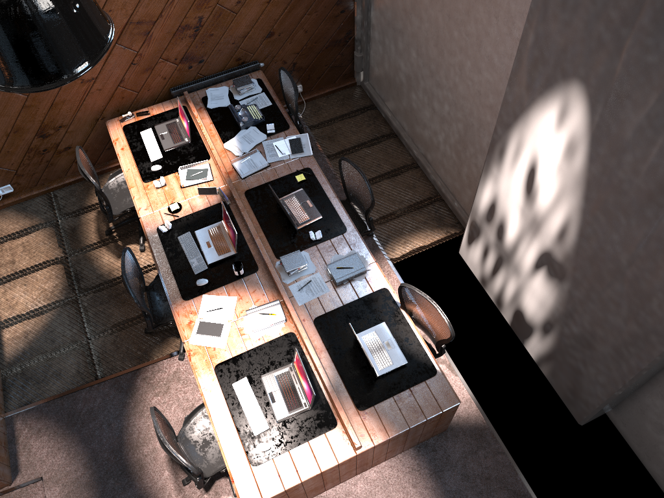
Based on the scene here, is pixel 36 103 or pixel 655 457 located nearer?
pixel 655 457

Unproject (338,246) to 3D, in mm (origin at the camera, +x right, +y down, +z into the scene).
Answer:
(60, -20, 5047)

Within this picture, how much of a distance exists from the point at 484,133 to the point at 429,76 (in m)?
0.93

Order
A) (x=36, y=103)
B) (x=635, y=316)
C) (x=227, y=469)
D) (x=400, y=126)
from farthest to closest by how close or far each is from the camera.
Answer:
(x=400, y=126)
(x=36, y=103)
(x=227, y=469)
(x=635, y=316)

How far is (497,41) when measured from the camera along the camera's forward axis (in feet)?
14.3

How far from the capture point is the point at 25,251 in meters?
6.02

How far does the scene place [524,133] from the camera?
155 inches

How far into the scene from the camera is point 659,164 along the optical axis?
9.68ft

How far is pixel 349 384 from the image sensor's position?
4.37 meters

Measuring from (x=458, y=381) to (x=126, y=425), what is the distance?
2.93 meters

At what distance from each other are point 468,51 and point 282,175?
2.00m

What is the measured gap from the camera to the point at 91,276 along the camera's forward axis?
19.1 feet

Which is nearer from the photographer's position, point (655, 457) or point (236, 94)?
point (655, 457)

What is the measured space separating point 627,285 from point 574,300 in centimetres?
61

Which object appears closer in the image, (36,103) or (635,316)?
(635,316)

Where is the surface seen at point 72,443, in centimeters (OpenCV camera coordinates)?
(-222, 167, 492)

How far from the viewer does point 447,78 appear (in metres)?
5.28

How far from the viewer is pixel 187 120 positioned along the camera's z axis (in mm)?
5547

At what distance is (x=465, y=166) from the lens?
5.58m

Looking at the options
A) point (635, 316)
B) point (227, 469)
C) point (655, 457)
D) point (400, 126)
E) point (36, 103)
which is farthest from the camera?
point (400, 126)

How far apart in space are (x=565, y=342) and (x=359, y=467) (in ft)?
6.17

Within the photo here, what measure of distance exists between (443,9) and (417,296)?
246cm

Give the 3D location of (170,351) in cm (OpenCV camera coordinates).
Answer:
(-150, 95, 536)
